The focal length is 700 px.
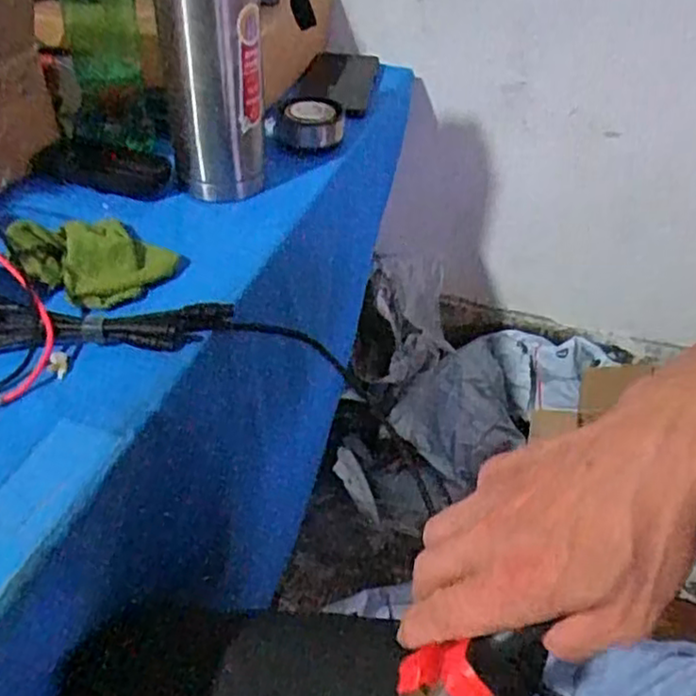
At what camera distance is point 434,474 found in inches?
39.33

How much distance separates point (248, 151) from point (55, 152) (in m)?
0.182

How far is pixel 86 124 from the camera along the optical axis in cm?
64.3

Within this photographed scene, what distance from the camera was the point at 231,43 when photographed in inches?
21.05

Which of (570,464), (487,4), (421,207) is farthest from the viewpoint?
(421,207)

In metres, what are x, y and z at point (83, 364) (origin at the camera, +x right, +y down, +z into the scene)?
(-0.166, 0.010, 0.444)

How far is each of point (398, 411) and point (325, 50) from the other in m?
0.493

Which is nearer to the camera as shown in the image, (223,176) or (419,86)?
(223,176)

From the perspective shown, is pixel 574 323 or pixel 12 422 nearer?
pixel 12 422

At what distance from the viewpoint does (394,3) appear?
2.784 ft

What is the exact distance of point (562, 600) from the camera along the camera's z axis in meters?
0.273

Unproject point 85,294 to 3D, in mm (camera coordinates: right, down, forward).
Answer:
(-182, -37, 491)

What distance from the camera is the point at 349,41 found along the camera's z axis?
0.870 metres

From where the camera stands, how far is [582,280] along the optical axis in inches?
39.53

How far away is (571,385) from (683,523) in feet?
2.545

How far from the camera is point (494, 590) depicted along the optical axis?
0.919ft

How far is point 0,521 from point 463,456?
0.732m

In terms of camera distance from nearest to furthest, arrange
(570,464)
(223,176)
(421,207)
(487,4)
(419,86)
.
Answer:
(570,464) → (223,176) → (487,4) → (419,86) → (421,207)

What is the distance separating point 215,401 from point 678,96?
25.51 inches

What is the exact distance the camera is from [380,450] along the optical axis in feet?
3.291

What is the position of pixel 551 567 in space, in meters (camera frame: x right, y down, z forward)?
(0.080, 0.086, 0.275)

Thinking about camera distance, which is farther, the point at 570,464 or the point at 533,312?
the point at 533,312

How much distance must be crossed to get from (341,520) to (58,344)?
24.32 inches
